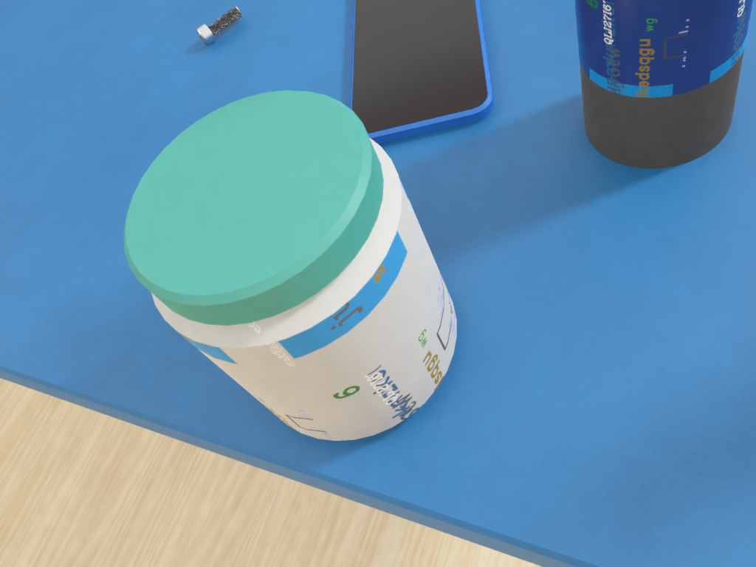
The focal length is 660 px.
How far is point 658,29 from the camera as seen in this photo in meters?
0.219

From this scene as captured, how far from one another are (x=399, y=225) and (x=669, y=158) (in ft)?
0.462

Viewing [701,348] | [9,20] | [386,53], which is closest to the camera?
[701,348]

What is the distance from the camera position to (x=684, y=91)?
0.785 feet

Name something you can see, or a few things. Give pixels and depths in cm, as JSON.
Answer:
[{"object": "jar", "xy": [295, 263], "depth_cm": 16.8}]

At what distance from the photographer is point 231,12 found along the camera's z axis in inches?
16.85

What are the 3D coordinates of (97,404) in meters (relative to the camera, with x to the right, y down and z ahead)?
(-0.129, 0.056, 0.303)

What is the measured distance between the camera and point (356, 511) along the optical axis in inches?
45.09

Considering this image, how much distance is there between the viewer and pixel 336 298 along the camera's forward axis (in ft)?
0.592

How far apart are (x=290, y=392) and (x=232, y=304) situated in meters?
0.050

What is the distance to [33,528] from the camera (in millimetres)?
1332

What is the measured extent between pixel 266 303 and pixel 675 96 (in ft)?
0.562

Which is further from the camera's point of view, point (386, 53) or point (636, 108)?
point (386, 53)

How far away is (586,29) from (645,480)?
0.522 ft

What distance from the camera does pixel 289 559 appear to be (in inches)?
44.76

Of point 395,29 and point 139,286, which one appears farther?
point 395,29

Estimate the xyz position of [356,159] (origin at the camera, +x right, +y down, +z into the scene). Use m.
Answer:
(-0.006, -0.034, 0.181)

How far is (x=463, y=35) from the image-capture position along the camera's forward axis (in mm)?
345
